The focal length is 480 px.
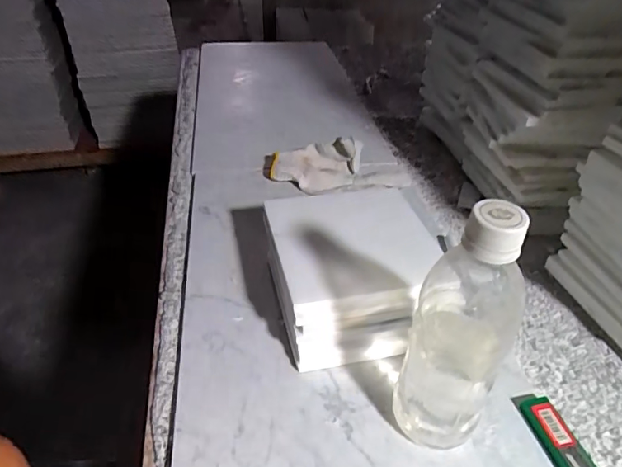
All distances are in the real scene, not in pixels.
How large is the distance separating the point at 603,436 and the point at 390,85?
0.754m

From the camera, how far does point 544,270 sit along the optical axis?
0.547m

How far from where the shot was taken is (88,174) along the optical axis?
2.017m

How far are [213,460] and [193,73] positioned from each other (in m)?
0.869

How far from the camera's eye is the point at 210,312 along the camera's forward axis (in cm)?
46.9

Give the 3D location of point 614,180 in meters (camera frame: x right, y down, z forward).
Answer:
(0.269, -0.047, 0.422)

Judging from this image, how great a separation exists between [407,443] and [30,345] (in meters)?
1.369

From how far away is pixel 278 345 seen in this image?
17.29 inches

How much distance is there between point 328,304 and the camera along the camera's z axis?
39.3 cm

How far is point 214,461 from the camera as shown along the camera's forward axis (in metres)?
0.357

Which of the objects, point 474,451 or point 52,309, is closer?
point 474,451

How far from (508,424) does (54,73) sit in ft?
6.409

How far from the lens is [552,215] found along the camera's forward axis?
576 mm

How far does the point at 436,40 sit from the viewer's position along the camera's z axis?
2.354ft

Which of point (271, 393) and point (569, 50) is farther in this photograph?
point (569, 50)

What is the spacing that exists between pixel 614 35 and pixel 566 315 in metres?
0.276

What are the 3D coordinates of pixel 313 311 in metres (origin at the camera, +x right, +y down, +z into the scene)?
(0.002, 0.064, 0.391)

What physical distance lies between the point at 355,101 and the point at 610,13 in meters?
0.567

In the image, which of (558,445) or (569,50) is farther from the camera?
(569,50)

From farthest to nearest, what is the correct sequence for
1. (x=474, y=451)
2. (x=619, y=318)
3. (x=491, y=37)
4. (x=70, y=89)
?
(x=70, y=89)
(x=491, y=37)
(x=619, y=318)
(x=474, y=451)

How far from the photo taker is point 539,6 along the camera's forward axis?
46.5cm

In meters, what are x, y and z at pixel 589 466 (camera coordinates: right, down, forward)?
(0.206, 0.173, 0.352)

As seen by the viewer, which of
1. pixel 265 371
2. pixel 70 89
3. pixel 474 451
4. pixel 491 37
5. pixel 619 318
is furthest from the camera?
pixel 70 89
